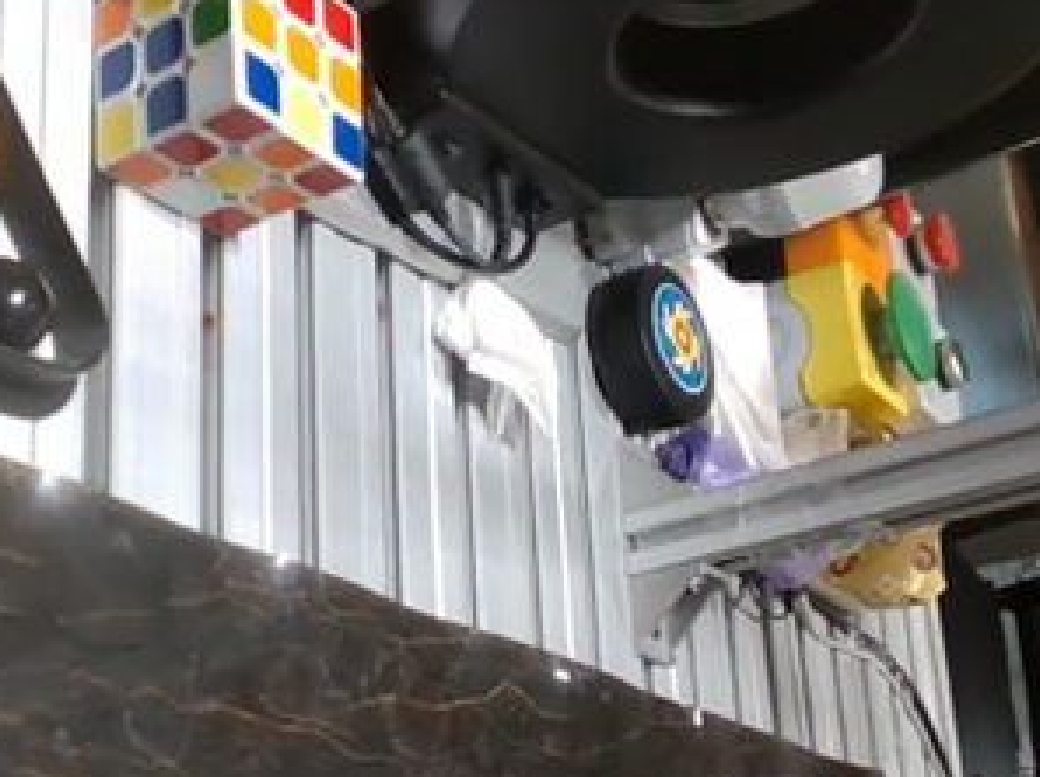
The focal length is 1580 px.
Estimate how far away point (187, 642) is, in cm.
43.7
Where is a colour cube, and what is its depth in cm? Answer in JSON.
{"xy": [229, 75], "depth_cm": 42.6}
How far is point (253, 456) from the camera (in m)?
0.485
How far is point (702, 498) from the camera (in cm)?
66.6
